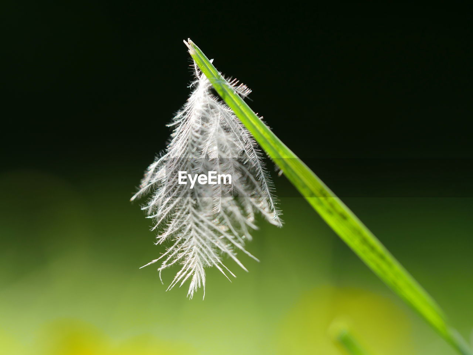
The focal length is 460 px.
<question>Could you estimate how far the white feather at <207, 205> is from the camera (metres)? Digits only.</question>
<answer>0.052</answer>
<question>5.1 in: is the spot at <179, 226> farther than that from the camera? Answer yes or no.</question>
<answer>No.</answer>
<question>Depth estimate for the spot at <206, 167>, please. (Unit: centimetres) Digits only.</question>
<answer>5.3</answer>
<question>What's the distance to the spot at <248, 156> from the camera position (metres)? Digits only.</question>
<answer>0.054</answer>
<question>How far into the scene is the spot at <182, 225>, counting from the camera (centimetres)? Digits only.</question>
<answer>5.3</answer>
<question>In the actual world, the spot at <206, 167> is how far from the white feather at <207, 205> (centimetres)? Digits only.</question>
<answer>0.5</answer>
